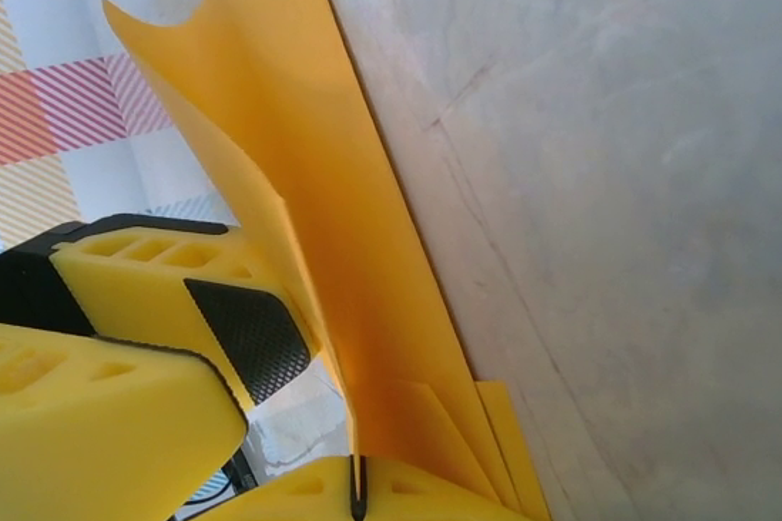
- Relative to the gripper's current aim, how far over and up or down is the orange-yellow paper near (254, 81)? Measure in mm. Leave out the unit. Count right and up as positive.
= -19, 59
- Depth to the orange-yellow paper, please. Measure in mm. Leave out the unit.
= 103
